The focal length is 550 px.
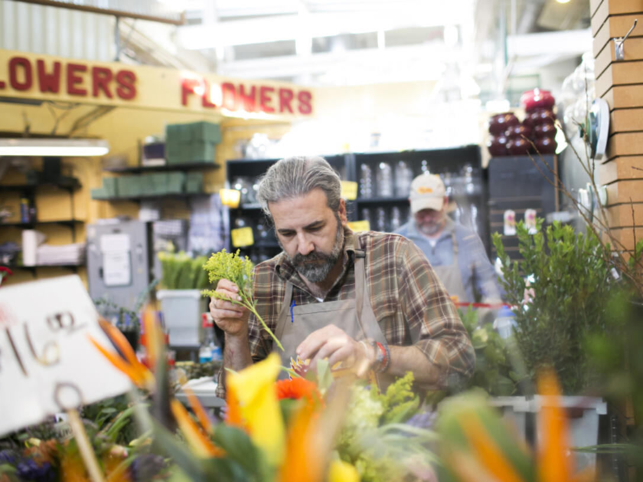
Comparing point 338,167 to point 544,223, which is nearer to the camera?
point 544,223

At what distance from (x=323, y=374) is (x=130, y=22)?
8.02 metres

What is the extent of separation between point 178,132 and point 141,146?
83cm

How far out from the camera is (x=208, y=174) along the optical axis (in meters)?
7.62

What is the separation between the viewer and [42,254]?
7.34m

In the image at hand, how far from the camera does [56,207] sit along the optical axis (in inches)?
304

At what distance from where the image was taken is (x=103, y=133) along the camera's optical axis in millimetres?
7659

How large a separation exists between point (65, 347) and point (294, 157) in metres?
1.08

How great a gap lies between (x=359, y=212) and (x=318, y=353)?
4376mm

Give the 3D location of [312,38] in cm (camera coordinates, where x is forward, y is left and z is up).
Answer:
(1002, 16, 372)

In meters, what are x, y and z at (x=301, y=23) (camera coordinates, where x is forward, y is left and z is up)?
(6.19, 0.23, 2.47)

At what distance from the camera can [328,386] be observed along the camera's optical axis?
672 mm

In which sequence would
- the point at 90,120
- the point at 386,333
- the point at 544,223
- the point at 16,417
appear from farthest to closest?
the point at 90,120
the point at 544,223
the point at 386,333
the point at 16,417

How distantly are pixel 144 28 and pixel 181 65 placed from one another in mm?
1242

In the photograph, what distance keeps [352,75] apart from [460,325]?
8266mm

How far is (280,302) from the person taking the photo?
1.77 meters

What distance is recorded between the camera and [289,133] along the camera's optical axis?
610 cm

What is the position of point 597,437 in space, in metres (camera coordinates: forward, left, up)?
(1.74, -0.89, -0.63)

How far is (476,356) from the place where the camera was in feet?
6.37

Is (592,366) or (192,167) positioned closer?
(592,366)

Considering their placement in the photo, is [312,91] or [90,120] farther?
[90,120]

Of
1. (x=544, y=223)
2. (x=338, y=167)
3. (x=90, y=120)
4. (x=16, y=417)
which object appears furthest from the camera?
(x=90, y=120)

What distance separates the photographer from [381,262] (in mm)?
1708
